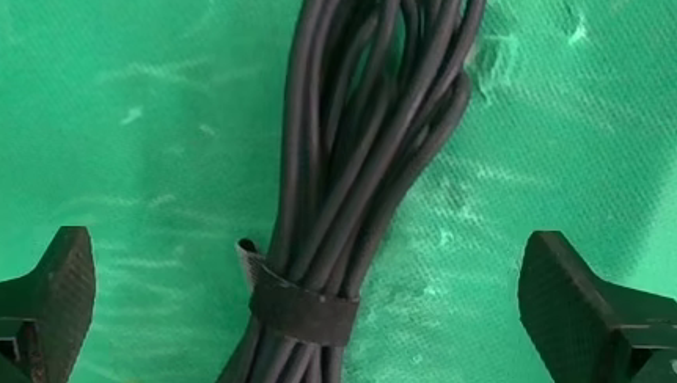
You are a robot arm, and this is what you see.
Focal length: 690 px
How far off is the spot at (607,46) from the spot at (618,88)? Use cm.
Close to 1.1 cm.
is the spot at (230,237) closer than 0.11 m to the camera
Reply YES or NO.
NO
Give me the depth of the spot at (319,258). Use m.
Roughly 0.154 m.
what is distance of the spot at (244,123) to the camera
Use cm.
Roughly 17.2 cm from the viewpoint.
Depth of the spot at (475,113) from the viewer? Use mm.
Around 175 mm.
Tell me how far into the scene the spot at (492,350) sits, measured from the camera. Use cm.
Roughly 18.9 cm.
